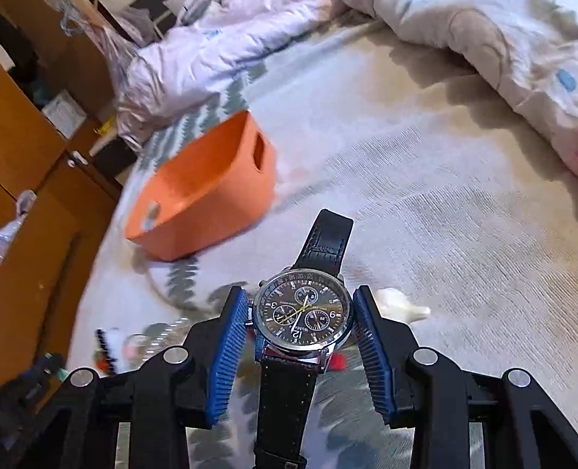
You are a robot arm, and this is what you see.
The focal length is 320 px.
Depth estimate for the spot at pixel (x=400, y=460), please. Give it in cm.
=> 13.5 centimeters
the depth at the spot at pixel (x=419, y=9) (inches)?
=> 13.0 inches
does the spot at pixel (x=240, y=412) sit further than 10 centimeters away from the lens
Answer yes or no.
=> Yes
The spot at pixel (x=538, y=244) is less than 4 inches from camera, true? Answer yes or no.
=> No
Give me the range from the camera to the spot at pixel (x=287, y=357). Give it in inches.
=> 4.2 inches
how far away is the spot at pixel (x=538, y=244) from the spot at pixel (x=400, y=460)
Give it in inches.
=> 6.2 inches
